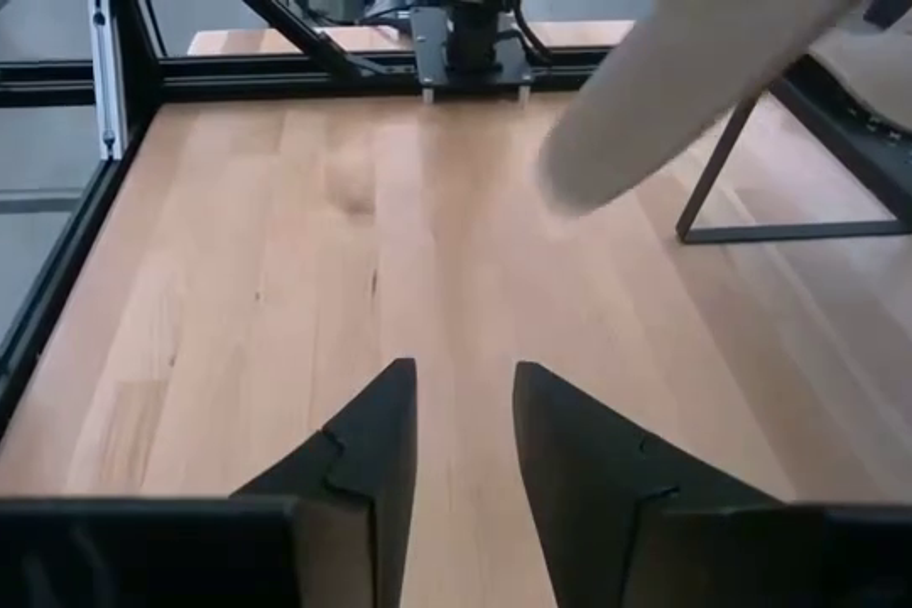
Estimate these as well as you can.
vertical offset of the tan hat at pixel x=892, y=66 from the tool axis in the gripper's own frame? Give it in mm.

73mm up

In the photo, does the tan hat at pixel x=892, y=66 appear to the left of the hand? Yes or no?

no

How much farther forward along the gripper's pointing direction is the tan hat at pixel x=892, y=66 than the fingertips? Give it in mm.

approximately 214mm

